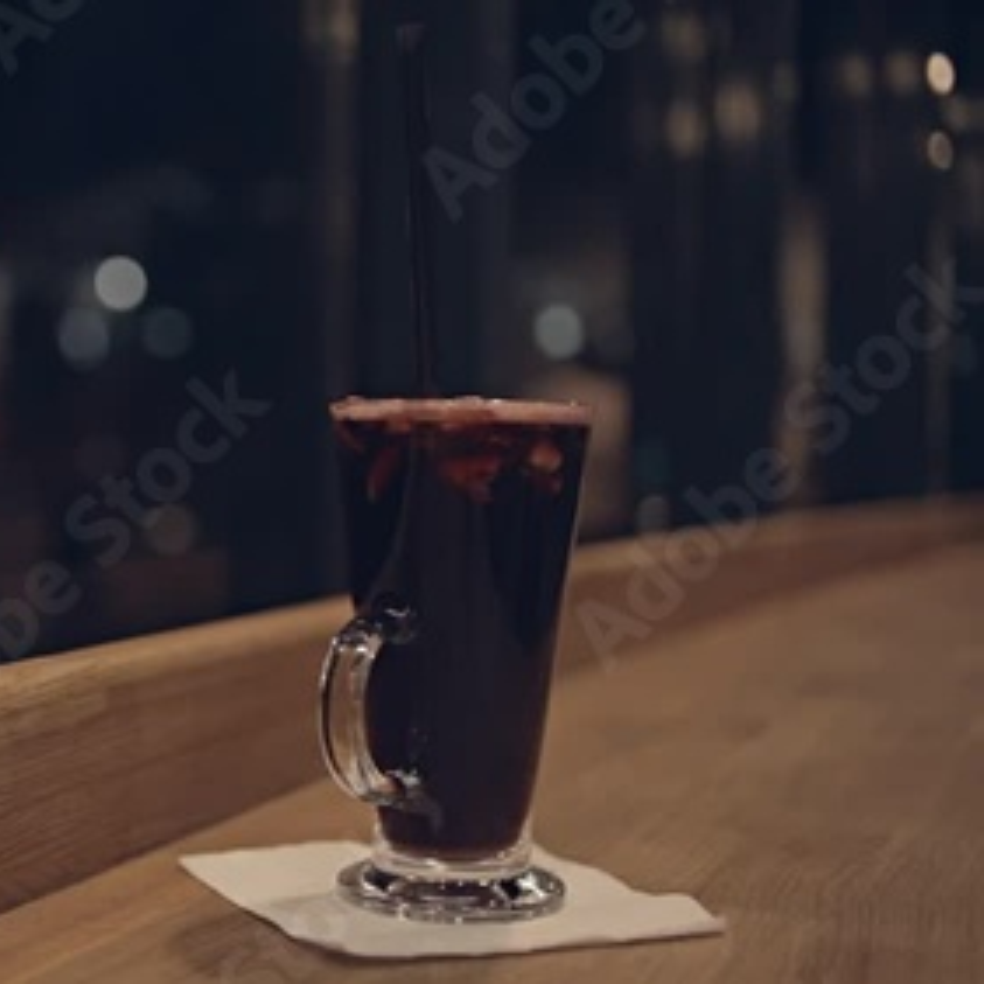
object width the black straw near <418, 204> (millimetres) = 6
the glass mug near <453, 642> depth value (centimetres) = 83.3
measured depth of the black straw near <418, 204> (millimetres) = 864
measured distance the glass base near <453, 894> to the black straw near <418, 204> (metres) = 0.203
